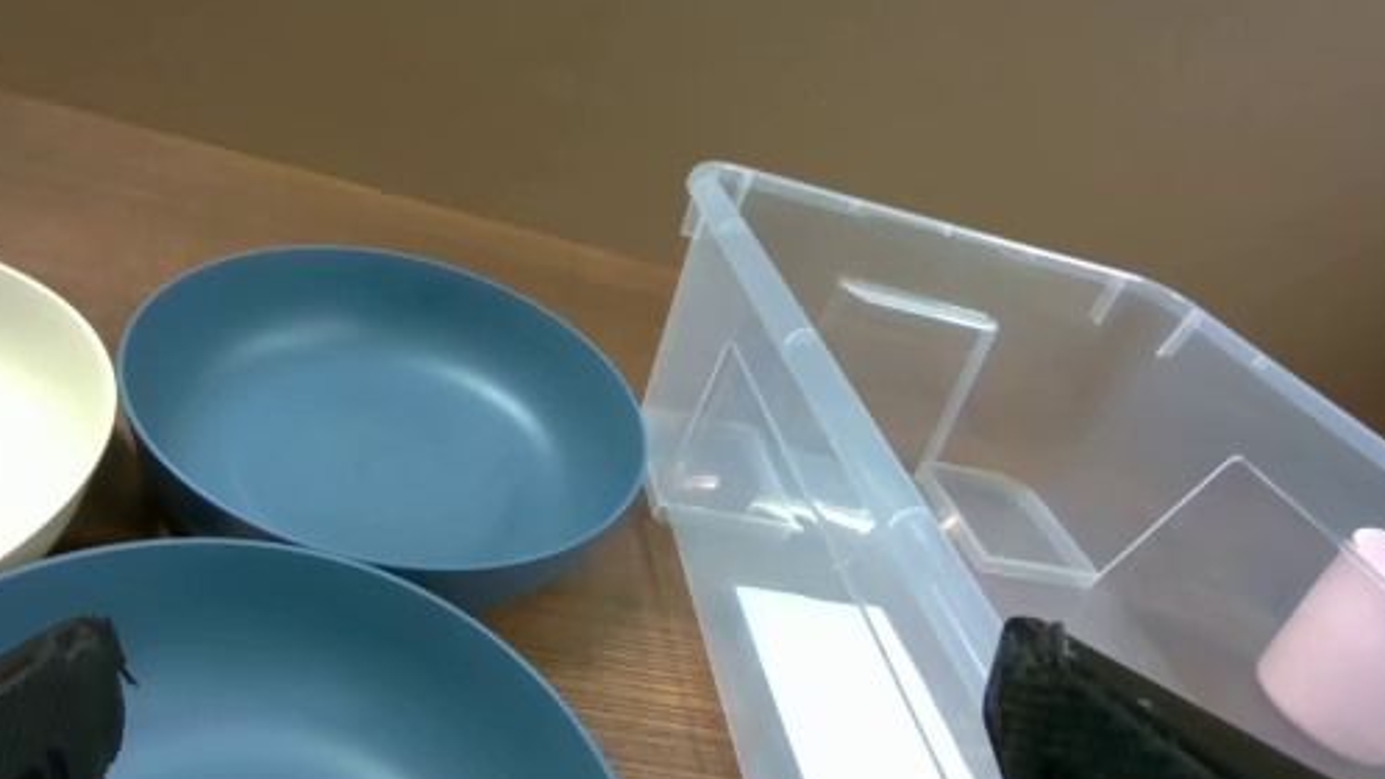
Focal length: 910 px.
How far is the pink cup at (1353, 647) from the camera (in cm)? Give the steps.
Physical size ≈ 7.6 cm
Opposite edges: (1353, 541), (1353, 758)
Size in the image = 758 − 541 = 217 px
Depth = focal length × physical size / size in the image = 910 × 7.6 / 217 = 31.9 cm
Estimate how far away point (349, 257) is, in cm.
40.8
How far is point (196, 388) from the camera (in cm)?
35.2
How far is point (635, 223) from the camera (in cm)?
62.1
